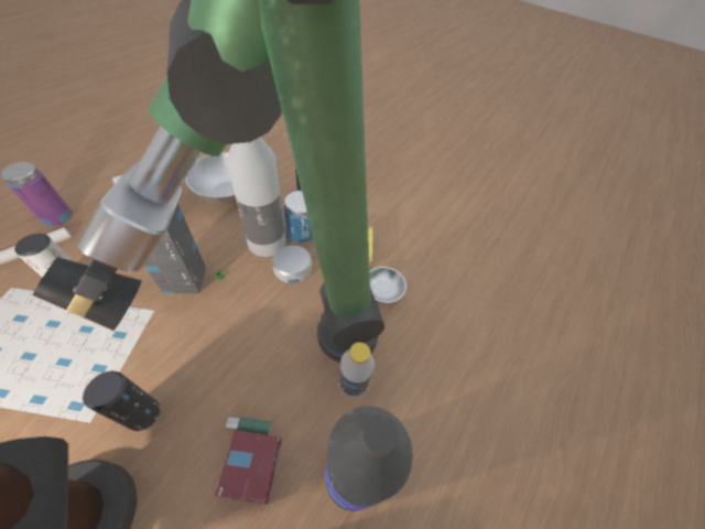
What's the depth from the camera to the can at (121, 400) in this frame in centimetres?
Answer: 46.4 cm
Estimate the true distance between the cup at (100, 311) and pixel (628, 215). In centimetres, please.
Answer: 122.4 cm
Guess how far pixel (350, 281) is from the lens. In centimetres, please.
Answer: 46.2 cm
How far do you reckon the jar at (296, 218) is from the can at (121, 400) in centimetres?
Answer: 44.6 cm
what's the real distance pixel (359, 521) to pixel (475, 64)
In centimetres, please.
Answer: 171.0 cm
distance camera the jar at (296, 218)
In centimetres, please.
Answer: 74.9 cm
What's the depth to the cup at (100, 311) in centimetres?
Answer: 37.1 cm
